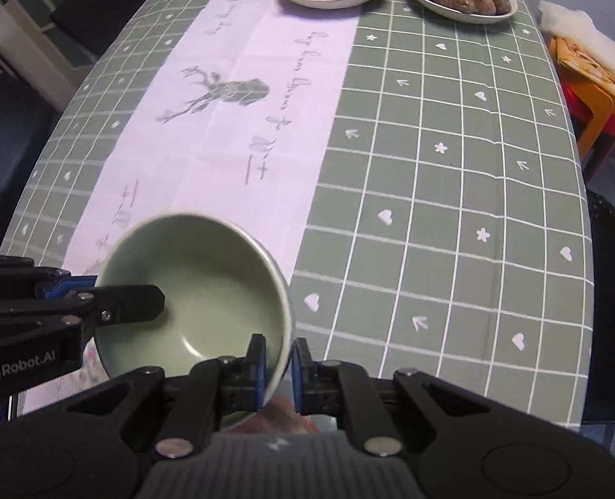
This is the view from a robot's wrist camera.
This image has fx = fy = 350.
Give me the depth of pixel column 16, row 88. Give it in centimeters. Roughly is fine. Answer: Approximately 46 cm.
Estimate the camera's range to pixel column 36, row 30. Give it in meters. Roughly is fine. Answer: About 1.20 m.
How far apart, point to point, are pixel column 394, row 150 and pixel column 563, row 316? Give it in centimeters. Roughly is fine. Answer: roughly 25 cm
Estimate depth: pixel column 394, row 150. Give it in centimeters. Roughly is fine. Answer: Roughly 37 cm.
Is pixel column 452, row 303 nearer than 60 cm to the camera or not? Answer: Yes.
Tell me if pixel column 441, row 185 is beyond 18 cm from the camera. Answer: Yes.
